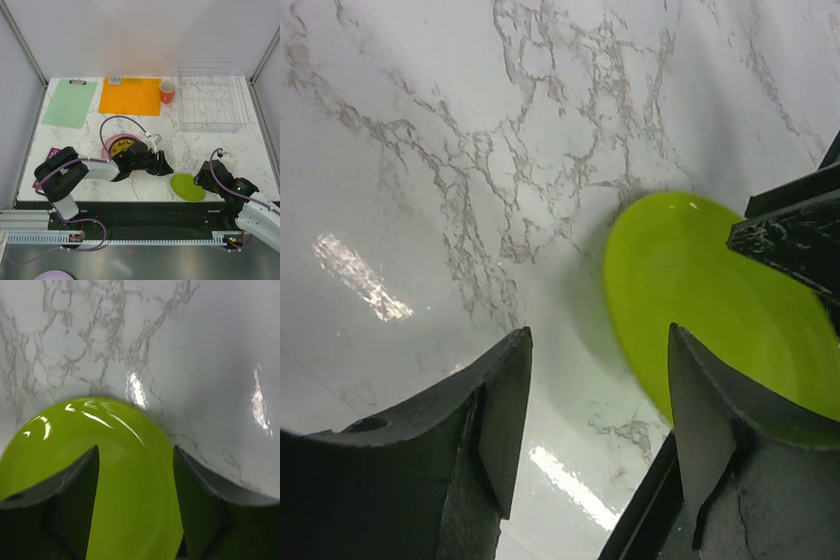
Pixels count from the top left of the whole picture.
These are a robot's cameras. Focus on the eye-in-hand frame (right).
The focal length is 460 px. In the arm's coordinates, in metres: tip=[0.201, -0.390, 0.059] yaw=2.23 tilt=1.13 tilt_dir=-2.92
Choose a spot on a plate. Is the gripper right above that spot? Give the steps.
Plate: pixel (725, 315)
Where the gripper would land: (518, 335)
Error right in the image ≈ 0.121 m
Error up in the image ≈ 0.008 m
Image right, in the arm's axes = (cos(yaw), sin(yaw)) = (cos(2.23), sin(2.23)) = (-0.612, 0.790)
Image up, in the arm's axes = (-sin(yaw), cos(yaw)) = (-0.790, -0.612)
Move = error right · image right + error up · image up = 0.121 · (-0.612, 0.790) + 0.008 · (-0.790, -0.612) = (-0.080, 0.091) m
New position = tip + move = (0.201, -0.390) + (-0.080, 0.091) = (0.121, -0.299) m
Length of the move = √((-0.080)² + 0.091²) = 0.121 m
Lined up (within 0.02 m)? 0.121 ≥ 0.02, so no
